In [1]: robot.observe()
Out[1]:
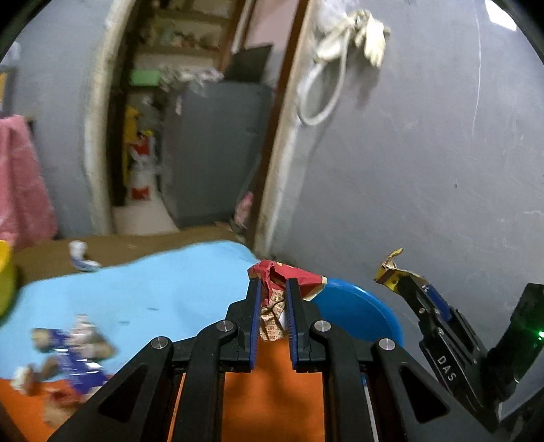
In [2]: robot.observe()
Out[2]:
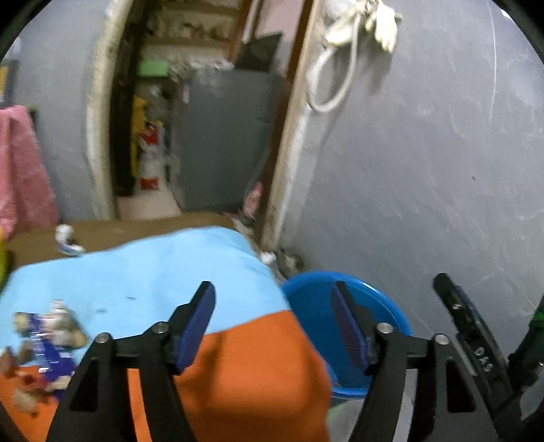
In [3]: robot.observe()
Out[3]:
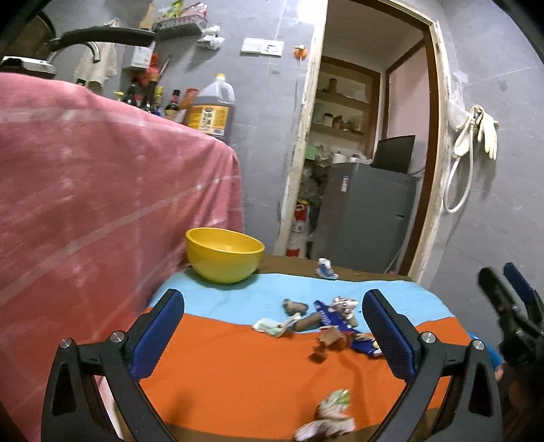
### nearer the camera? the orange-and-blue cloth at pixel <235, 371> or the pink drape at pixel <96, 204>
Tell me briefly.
The pink drape, I think.

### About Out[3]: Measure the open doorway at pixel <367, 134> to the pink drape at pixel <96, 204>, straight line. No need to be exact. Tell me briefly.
About 227 cm.

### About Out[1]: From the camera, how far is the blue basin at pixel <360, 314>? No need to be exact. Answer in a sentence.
It's roughly 43 cm from the lens.

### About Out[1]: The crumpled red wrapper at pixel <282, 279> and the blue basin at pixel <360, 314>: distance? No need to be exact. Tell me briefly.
roughly 41 cm

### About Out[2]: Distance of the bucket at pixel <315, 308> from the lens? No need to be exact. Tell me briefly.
Roughly 43 cm from the viewpoint.

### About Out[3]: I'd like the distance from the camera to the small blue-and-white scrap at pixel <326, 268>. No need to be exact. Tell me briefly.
Roughly 39 cm from the viewpoint.

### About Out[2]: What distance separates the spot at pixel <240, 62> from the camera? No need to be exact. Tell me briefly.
Somewhere near 115 cm.

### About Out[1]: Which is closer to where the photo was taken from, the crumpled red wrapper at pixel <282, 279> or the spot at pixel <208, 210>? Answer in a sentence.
It looks like the crumpled red wrapper at pixel <282, 279> is nearer.

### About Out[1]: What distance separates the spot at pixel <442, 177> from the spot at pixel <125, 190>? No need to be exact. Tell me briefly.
Roughly 176 cm.

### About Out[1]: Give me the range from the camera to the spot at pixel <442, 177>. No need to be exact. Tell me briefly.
45 cm from the camera.

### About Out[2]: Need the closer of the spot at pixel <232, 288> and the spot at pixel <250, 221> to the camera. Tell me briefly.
The spot at pixel <232, 288>, I think.

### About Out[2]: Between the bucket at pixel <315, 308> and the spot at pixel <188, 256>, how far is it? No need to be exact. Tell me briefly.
Around 32 cm, point to point.

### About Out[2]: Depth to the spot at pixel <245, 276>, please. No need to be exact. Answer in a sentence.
The spot at pixel <245, 276> sits about 21 cm away.

